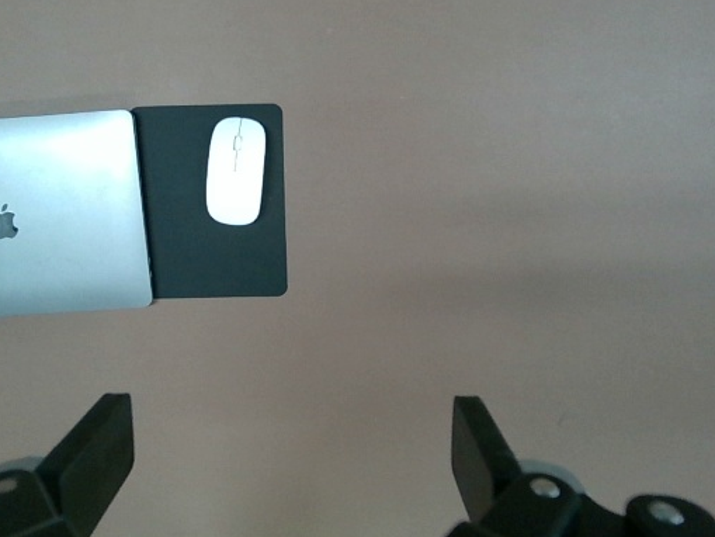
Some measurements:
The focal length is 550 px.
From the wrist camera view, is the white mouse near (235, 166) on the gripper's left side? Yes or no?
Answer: Yes
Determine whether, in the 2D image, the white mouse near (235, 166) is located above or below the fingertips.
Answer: Above
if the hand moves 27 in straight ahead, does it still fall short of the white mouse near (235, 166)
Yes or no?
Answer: No
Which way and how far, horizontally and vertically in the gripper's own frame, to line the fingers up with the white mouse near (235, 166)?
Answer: Left by 3.4 in / up by 3.2 in
